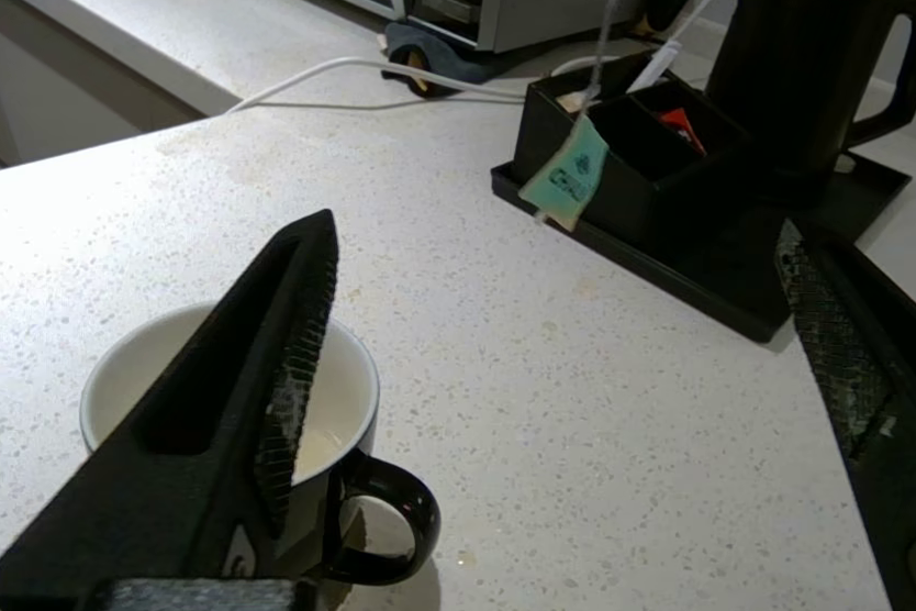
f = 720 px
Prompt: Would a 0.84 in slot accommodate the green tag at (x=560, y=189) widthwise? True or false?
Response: False

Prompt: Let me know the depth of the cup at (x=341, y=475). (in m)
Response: 0.228 m

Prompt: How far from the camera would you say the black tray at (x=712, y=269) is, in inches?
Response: 20.0 in

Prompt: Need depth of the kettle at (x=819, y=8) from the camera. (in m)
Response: 0.538 m

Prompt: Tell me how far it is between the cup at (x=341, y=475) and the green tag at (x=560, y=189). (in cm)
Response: 32.3 cm

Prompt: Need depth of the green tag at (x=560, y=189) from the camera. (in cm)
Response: 51.3 cm

